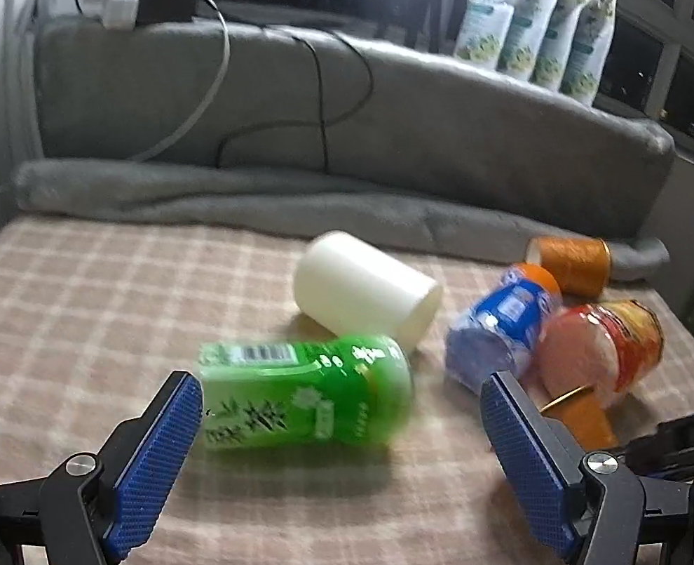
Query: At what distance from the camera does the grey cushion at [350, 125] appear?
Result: 427mm.
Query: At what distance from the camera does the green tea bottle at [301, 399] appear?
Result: 218mm.
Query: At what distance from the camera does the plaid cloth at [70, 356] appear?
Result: 256mm.
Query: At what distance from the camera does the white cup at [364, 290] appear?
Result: 291mm.
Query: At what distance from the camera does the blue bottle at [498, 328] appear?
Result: 281mm.
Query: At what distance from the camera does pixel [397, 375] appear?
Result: 231mm.
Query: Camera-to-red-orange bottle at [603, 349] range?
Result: 270mm.
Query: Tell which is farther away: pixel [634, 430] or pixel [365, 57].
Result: Pixel [365, 57].
